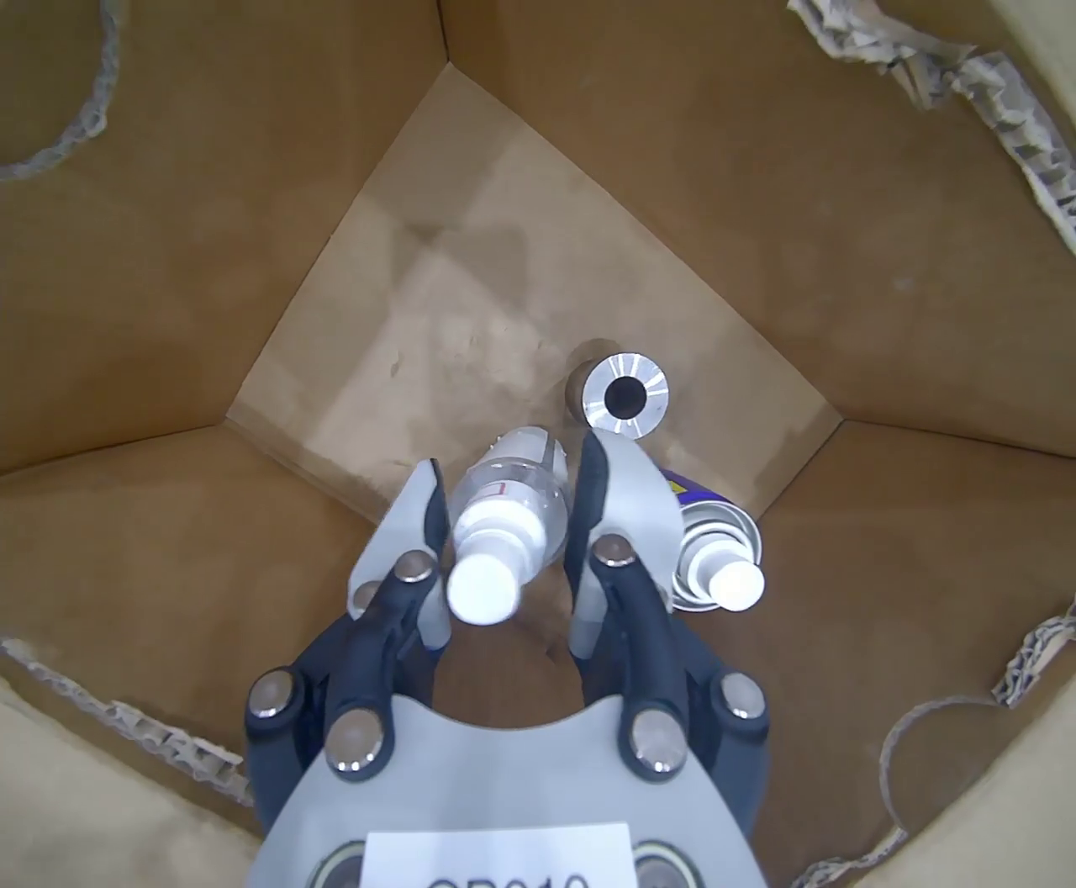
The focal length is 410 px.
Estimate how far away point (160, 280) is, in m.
0.128
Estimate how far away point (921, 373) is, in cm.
15.3
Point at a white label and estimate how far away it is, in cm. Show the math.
Position in the image: (500, 854)
Edges: (364, 855), (632, 855)
Apparent span = 632 - 364 = 268 px
Actual span ≈ 3.2 cm
Distance from the camera = focal length × actual span / apparent span = 410 × 3.2 / 268 = 4.9 cm
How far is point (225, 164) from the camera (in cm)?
12.1
